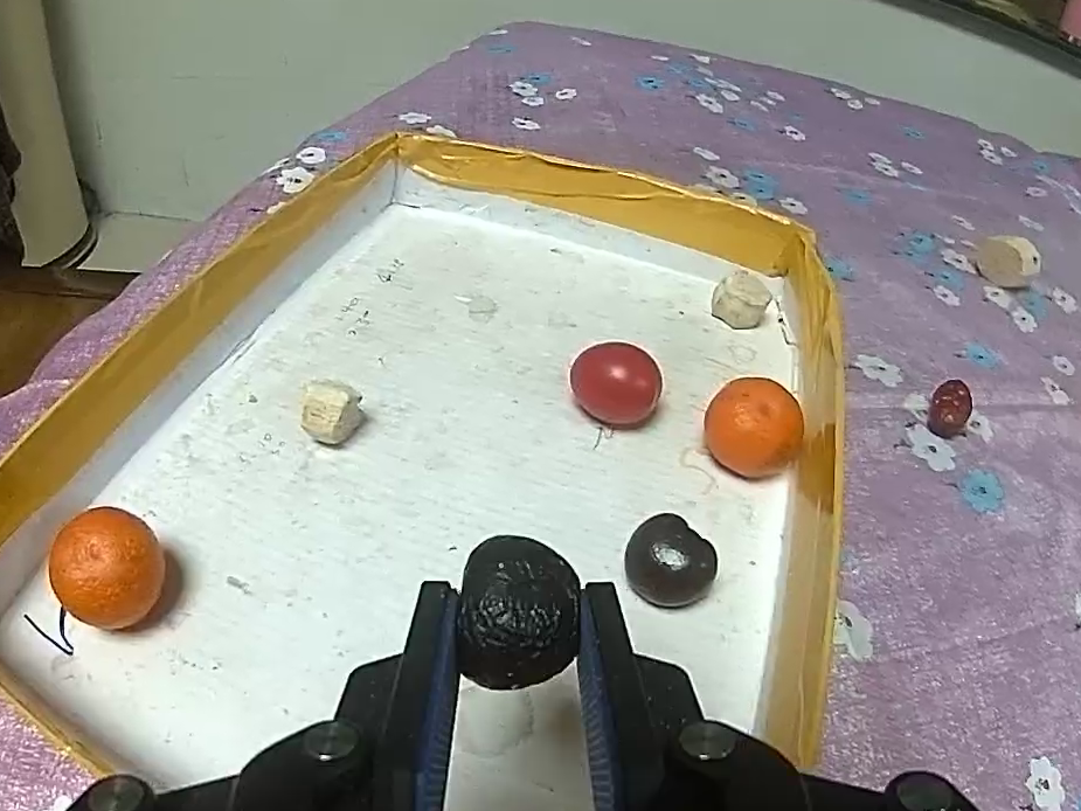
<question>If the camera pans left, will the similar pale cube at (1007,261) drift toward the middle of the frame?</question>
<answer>no</answer>
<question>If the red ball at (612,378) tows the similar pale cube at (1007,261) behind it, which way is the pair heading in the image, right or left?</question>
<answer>left</answer>
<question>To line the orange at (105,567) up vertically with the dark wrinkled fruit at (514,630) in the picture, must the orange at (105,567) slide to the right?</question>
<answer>yes</answer>
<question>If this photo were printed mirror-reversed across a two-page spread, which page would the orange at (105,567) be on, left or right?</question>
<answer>right</answer>
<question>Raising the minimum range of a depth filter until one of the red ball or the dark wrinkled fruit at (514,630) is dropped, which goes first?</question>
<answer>the dark wrinkled fruit</answer>
